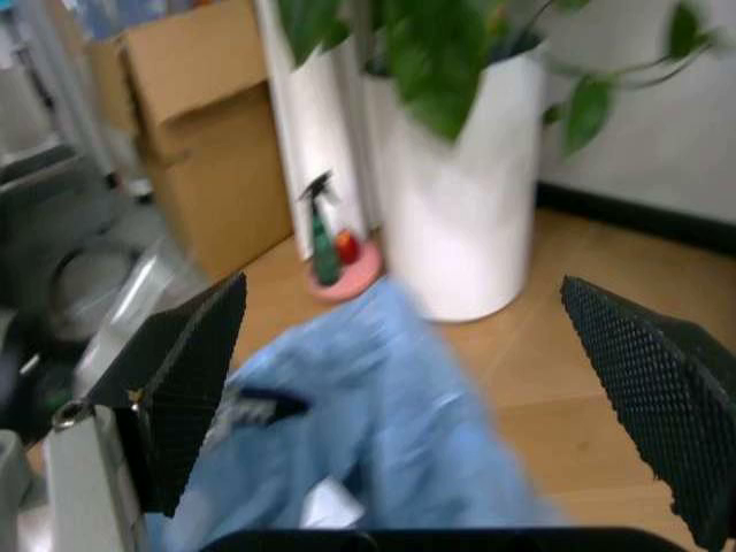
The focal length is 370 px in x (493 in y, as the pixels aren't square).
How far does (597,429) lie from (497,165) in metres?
0.38

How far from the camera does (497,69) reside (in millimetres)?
605

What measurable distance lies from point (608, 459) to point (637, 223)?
1.834ft

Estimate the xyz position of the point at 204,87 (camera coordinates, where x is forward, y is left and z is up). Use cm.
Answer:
(90.7, 39.1, 35.2)

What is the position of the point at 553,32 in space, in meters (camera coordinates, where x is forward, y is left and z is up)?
(0.925, -0.475, 0.464)

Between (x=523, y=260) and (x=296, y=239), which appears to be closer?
(x=523, y=260)

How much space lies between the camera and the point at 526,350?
0.76 metres

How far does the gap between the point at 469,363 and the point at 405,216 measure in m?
0.26

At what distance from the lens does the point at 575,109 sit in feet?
1.70

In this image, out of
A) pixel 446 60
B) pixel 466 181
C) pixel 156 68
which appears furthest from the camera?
pixel 156 68

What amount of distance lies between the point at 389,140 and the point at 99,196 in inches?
66.70

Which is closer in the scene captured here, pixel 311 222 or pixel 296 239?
pixel 311 222

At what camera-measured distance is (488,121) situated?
64.1 centimetres

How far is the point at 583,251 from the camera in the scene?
0.94 meters

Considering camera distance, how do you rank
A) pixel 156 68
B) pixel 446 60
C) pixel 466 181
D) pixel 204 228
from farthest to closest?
pixel 204 228, pixel 156 68, pixel 466 181, pixel 446 60

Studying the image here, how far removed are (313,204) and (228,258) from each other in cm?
33.8

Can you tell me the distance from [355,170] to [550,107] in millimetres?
506

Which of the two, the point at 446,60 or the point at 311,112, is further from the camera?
the point at 311,112

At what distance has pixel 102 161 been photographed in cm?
190.5

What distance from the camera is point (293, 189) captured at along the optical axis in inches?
41.22

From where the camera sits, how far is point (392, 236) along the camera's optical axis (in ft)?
2.72

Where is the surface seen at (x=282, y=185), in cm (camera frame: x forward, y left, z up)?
(117.1, 25.7, 22.1)

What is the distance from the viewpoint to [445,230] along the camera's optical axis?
73.9cm
